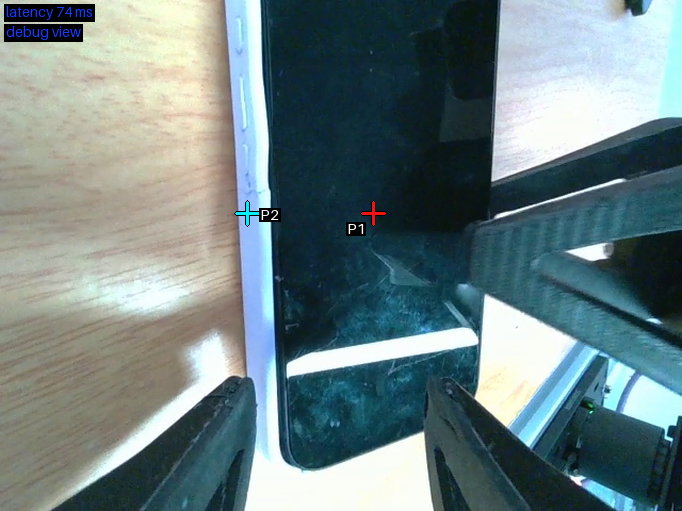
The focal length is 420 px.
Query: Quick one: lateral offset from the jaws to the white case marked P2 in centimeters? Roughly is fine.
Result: About 2 cm left, I think.
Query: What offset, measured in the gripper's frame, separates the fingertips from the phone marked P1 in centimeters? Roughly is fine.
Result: 1 cm right, 3 cm up and 4 cm forward to reach the phone marked P1.
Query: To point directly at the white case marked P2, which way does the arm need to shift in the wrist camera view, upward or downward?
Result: Up.
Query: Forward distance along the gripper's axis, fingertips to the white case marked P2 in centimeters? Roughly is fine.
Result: 2 cm ahead.
